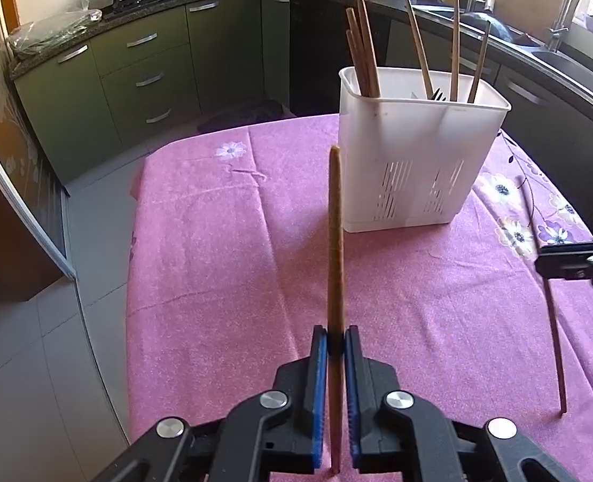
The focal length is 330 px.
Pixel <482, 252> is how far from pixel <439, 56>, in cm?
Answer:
74.6 cm
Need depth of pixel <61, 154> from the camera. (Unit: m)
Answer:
1.310 m
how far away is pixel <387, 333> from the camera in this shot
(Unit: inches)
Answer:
10.6 in
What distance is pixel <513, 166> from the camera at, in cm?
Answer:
41.6 cm
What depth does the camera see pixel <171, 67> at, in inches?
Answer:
54.6 in
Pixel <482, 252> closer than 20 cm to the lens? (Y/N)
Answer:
N
